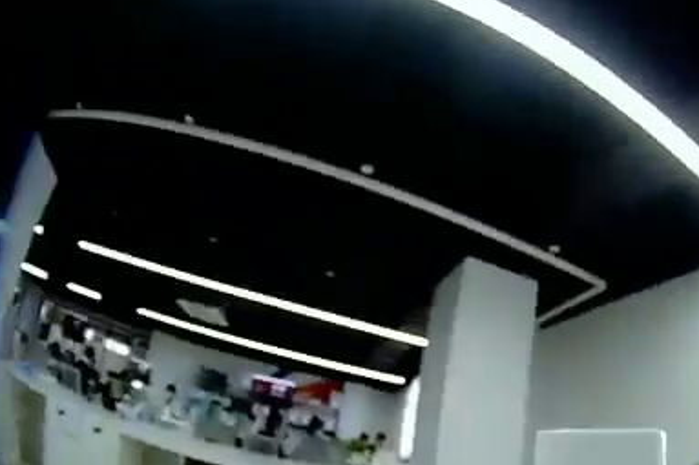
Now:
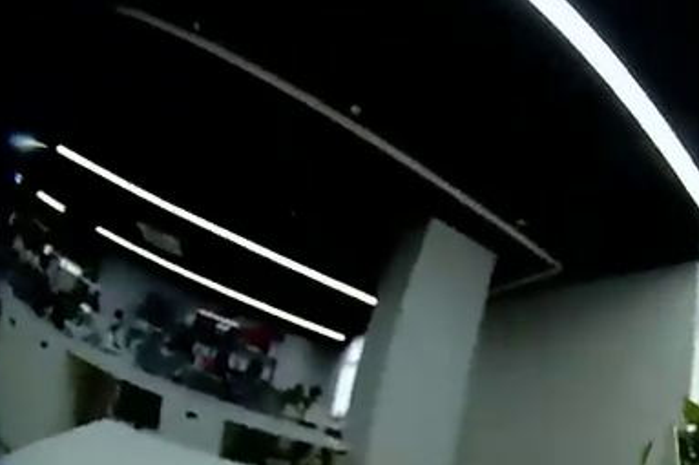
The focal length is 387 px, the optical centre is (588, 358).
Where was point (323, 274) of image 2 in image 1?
[371, 324]
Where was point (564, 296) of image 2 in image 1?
[611, 312]
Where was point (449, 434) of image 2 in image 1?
out of view
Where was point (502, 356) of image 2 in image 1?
[556, 382]
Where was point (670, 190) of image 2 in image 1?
[695, 190]
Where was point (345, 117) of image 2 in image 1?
[359, 176]
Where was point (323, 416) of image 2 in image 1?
[391, 460]
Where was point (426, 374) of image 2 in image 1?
[483, 410]
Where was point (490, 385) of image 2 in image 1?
[550, 410]
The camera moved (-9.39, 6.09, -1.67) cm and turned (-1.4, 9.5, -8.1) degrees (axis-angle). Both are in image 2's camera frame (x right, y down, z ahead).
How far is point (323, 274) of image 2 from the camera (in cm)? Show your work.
Match in image 1: (371, 324)
Lens distortion: too large to triangulate
Estimated depth ≈ 363.2 cm
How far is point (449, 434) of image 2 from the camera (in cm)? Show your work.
Match in image 1: out of view, so can't triangulate
Estimated depth ≈ 281.1 cm
